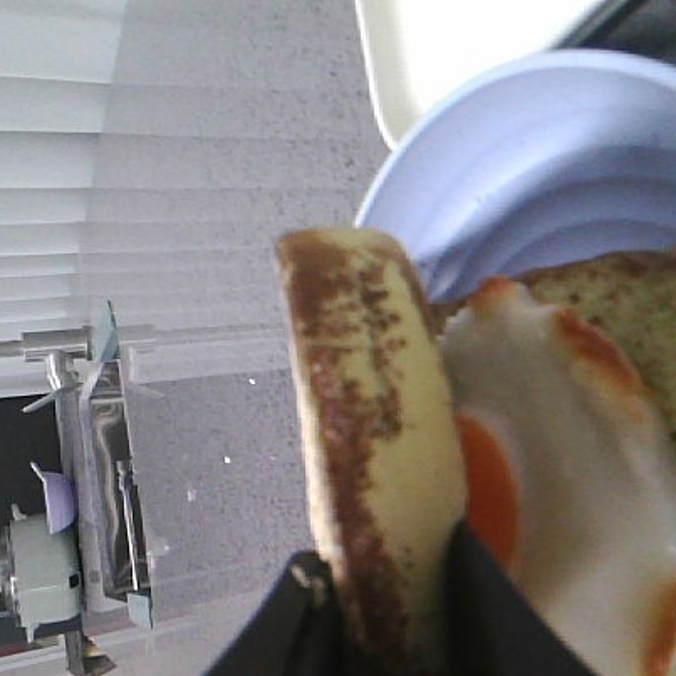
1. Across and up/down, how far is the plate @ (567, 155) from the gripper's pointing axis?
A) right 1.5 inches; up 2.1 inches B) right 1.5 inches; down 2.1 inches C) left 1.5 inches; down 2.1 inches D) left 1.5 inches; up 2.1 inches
A
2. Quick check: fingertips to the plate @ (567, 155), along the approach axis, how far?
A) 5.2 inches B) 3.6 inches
B
